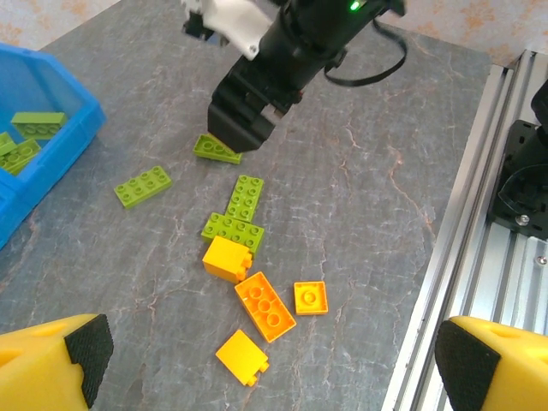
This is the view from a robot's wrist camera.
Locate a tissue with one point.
not visible
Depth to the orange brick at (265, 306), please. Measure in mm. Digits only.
332
